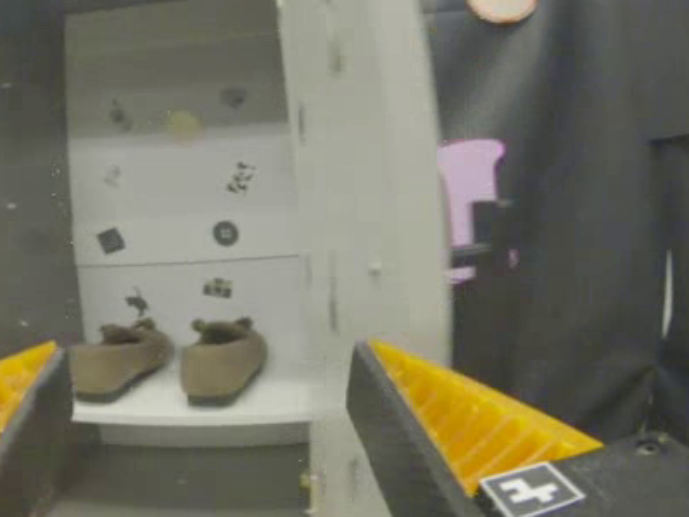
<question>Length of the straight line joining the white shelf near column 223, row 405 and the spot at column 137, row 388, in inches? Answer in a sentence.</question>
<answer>Taking depth into account, the white shelf near column 223, row 405 and the spot at column 137, row 388 are 4.5 inches apart.</answer>
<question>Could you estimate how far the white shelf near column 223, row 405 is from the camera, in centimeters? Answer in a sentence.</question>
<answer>From where the picture was taken, the white shelf near column 223, row 405 is about 61.3 centimeters away.</answer>
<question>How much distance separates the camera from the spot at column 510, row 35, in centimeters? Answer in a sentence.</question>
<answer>In this image, the depth of the spot at column 510, row 35 is roughly 104.0 centimeters.</answer>
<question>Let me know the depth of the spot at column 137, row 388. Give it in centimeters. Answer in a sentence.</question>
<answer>In this image, the depth of the spot at column 137, row 388 is roughly 63.7 centimeters.</answer>
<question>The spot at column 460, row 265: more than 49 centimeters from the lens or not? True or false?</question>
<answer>true</answer>
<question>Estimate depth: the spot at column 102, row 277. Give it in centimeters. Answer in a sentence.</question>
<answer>From where the picture was taken, the spot at column 102, row 277 is about 77.6 centimeters away.</answer>
